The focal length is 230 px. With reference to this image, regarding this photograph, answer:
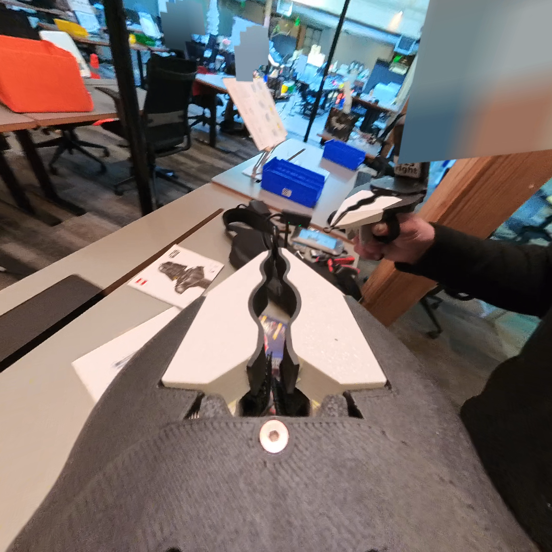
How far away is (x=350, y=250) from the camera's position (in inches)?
38.43

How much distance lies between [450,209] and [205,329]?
0.887m

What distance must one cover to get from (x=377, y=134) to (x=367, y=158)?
1.732 metres

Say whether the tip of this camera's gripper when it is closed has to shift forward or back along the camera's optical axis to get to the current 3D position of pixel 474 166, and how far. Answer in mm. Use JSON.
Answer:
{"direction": "forward", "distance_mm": 501}

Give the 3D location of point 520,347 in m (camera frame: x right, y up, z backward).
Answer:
(2.085, -0.611, -1.972)

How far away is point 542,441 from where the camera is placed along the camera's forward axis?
0.228 m

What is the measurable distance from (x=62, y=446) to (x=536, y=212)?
4917 millimetres

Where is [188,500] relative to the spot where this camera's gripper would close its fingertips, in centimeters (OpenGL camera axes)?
(-1.6, -5.5, 11.1)

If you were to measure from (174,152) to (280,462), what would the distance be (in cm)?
242.2

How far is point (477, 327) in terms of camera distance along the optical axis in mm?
2016

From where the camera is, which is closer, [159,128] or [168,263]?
[168,263]

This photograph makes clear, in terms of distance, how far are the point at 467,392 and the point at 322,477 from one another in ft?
6.781

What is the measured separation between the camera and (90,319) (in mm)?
520

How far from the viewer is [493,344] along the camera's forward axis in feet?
6.284

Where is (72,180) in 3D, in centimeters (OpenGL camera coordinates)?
(-183.1, 86.0, -208.2)

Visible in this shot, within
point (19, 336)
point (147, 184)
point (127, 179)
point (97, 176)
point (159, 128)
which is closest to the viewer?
point (19, 336)

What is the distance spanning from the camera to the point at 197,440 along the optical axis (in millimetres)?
49

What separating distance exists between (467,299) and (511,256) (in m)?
1.434

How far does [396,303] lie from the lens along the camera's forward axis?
3.317ft

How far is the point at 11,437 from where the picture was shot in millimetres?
365

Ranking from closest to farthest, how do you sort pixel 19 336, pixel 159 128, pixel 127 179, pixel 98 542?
1. pixel 98 542
2. pixel 19 336
3. pixel 159 128
4. pixel 127 179

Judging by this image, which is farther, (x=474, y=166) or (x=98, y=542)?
(x=474, y=166)

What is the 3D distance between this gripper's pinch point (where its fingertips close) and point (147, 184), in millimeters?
958

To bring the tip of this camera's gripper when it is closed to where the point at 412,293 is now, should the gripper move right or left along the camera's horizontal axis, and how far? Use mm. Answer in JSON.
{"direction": "right", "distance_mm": 561}

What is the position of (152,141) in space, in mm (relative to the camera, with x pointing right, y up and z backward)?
(-943, 1031, -1773)

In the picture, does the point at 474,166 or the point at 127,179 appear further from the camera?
the point at 127,179

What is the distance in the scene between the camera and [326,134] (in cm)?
288.4
